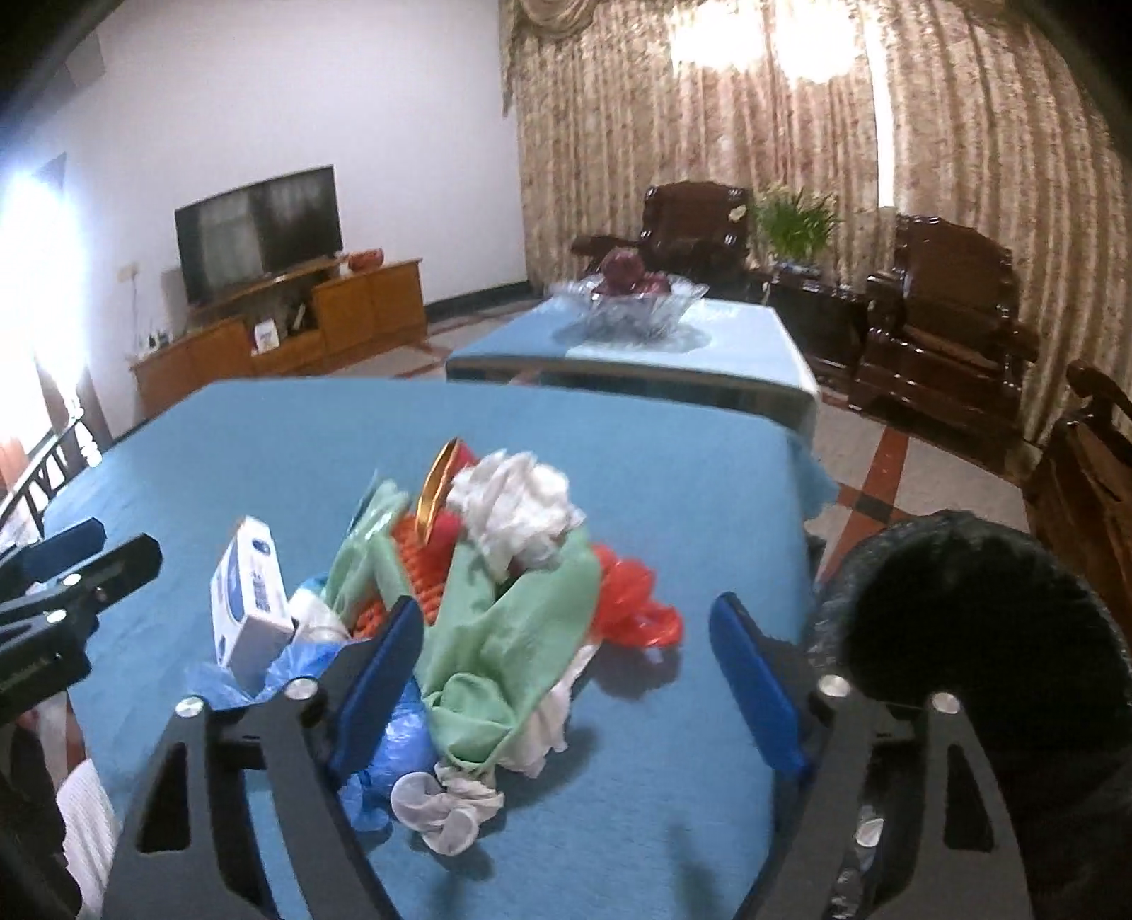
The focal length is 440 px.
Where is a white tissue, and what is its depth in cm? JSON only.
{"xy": [513, 506], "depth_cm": 18.7}
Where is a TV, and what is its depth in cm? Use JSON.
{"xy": [245, 234], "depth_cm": 179.1}
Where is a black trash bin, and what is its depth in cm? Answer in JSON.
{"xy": [921, 601], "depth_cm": 22.8}
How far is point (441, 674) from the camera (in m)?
0.155
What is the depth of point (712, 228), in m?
2.182
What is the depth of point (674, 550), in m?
0.274
